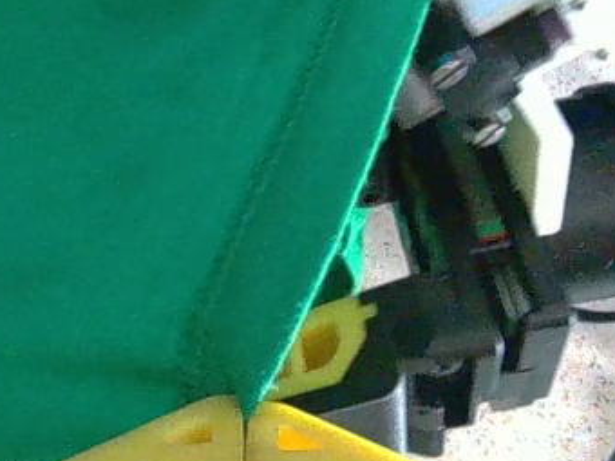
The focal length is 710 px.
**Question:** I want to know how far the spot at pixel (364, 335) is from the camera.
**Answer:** 0.154 m.

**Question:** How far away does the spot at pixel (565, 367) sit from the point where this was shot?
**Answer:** 0.366 m.

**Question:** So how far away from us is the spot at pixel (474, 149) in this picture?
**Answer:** 0.168 m.

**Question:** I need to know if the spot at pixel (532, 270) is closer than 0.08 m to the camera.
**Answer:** No.

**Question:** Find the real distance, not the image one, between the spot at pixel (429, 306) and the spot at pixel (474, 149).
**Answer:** 0.041 m.

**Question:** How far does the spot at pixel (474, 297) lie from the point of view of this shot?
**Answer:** 0.152 m.

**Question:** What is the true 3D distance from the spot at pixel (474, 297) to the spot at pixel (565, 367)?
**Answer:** 0.239 m.

